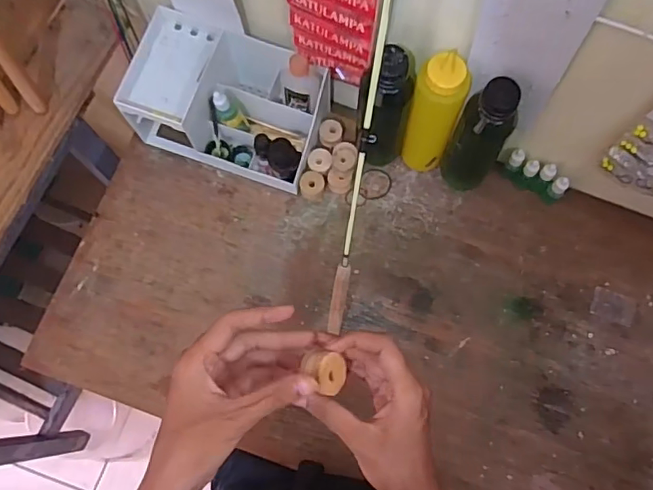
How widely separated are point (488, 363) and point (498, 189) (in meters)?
0.245

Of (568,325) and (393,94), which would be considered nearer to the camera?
(393,94)

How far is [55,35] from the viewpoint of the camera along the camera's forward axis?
723 millimetres

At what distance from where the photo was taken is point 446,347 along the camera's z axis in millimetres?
670

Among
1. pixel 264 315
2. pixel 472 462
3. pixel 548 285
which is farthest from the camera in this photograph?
pixel 548 285

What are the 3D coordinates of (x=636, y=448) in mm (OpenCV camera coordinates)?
(410, 268, 625)

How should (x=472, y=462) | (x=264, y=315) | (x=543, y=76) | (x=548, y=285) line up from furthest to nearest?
(x=548, y=285) → (x=472, y=462) → (x=543, y=76) → (x=264, y=315)

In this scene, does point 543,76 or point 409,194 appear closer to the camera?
point 543,76

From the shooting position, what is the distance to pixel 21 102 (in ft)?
2.270

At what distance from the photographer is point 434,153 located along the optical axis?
709 millimetres

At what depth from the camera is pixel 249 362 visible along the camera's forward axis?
1.351 ft

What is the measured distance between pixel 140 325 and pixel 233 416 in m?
0.388

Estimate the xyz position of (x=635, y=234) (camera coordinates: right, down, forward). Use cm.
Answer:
(43.0, -1.3, 69.7)

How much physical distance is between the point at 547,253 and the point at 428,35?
1.070 ft

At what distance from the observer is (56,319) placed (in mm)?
685

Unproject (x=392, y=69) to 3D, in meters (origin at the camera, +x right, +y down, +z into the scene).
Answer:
(0.073, -0.182, 0.578)

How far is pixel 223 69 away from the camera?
0.758 meters

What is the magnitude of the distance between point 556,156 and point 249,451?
0.559 metres

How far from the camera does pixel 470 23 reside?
551 mm

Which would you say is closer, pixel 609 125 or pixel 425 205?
pixel 609 125

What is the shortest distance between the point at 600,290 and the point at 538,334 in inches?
4.27

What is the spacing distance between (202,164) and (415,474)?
0.545 m

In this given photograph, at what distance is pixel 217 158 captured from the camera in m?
0.752
